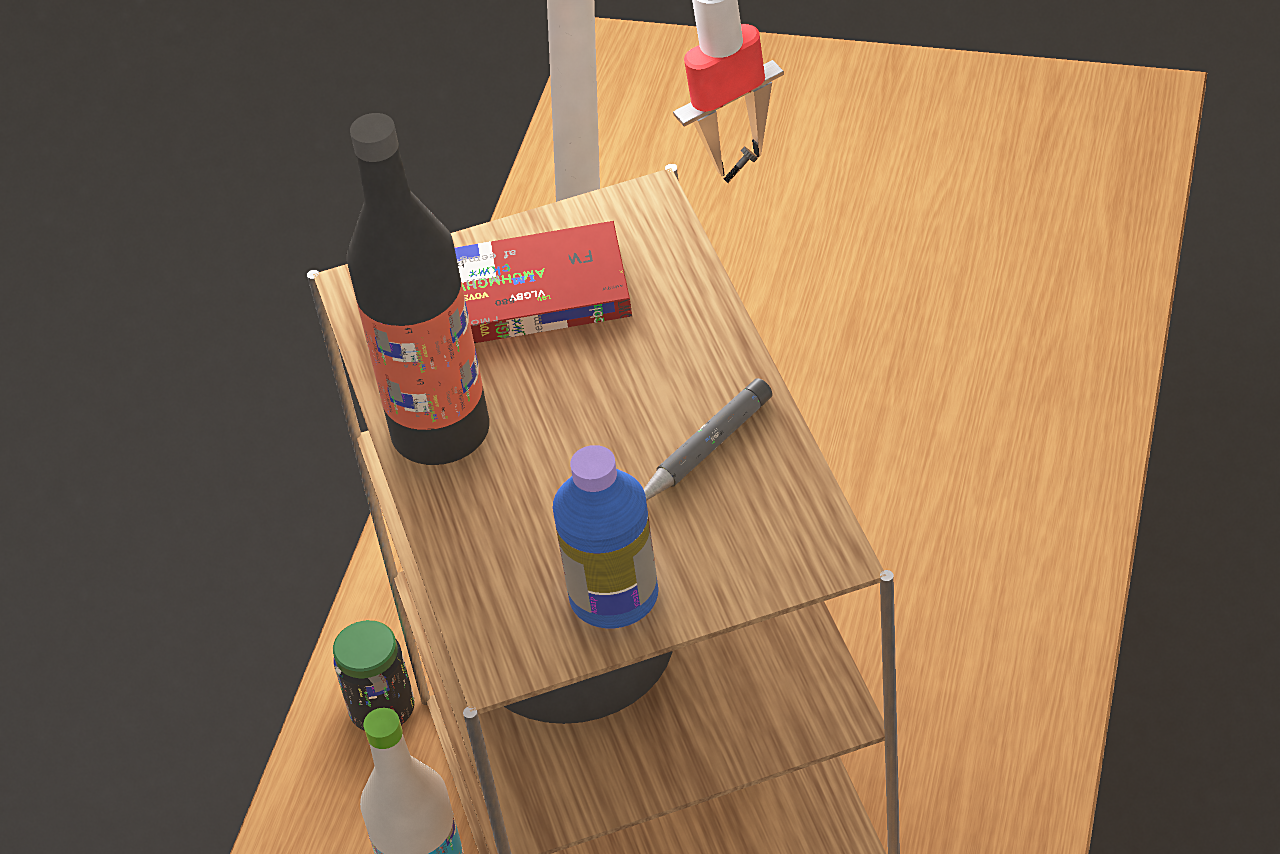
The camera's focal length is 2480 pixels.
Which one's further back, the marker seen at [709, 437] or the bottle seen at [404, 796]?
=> The bottle
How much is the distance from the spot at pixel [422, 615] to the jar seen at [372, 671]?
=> ~36 cm
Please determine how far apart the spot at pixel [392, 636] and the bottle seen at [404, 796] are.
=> ~29 cm
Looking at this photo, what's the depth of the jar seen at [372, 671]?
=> ~234 cm
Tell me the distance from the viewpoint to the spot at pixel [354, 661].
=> ~235 cm
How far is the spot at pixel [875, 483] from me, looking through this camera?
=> ~257 cm
